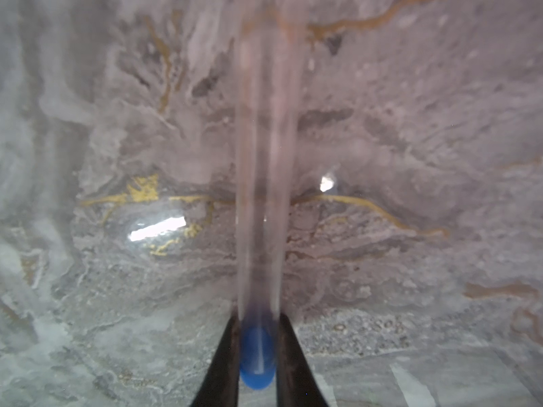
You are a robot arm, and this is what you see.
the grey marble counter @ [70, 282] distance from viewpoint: 3.1 in
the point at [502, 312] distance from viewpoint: 4.1 in
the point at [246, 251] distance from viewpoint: 3.1 in
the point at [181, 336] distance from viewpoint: 3.8 in
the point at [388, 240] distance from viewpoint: 3.2 in
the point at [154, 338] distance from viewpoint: 3.8 in
